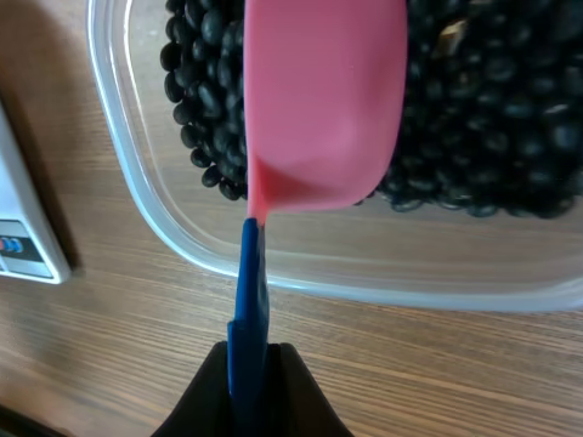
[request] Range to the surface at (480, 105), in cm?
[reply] Close to 13.2 cm.
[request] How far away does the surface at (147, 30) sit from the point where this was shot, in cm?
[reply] Approximately 19.4 cm.
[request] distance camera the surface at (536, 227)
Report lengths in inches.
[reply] Maybe 6.6 in.
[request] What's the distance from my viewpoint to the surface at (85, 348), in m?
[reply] 0.361 m.
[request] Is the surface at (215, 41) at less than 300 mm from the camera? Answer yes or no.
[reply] Yes
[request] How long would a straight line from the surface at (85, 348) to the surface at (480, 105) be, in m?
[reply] I get 0.382 m.
